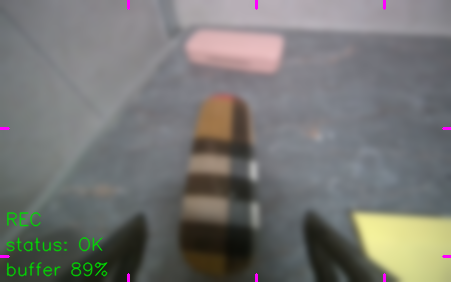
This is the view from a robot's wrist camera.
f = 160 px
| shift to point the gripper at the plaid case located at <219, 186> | left by 0.4 centimetres; up by 0.1 centimetres |
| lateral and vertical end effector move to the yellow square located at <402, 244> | right by 13.4 centimetres; down by 3.5 centimetres |
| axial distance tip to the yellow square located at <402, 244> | 0.9 centimetres |
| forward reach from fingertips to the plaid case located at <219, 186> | 2.9 centimetres |
